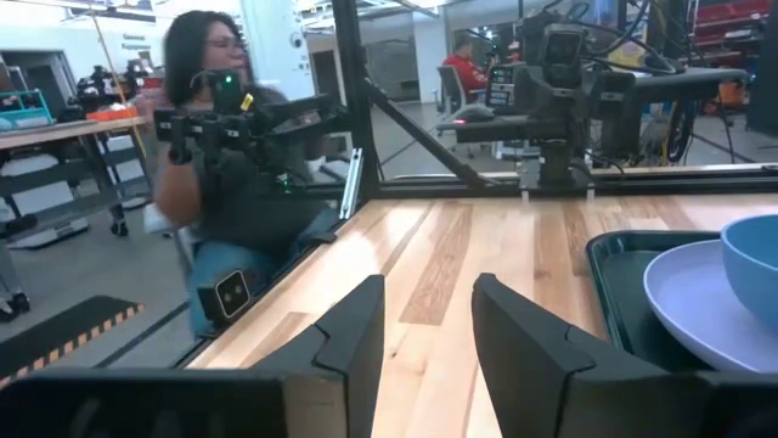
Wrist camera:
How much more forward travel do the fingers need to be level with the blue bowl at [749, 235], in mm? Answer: Approximately 223 mm.
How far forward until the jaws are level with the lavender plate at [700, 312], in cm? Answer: Roughly 19.9 cm.
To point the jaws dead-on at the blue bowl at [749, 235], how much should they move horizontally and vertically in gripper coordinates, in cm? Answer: Move 30.5 cm right and 7.6 cm down.
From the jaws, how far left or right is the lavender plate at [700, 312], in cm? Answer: Around 26.2 cm right.
